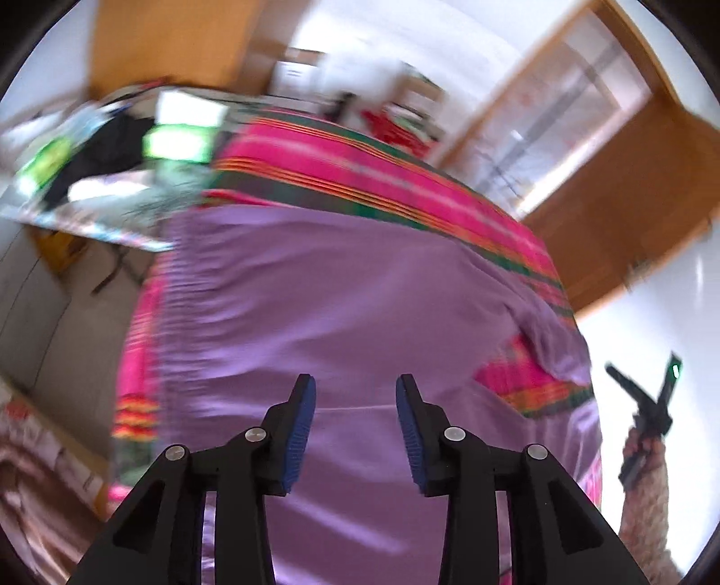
Does the camera see the spot at x=373, y=475 at a greater distance than the spot at x=584, y=379? No.
Find the depth of the spot at x=580, y=352. I need it in cm. Round it. 40 cm.
Distance, the spot at x=409, y=305 to the spot at x=216, y=138 (cm)? Round it. 49 cm.
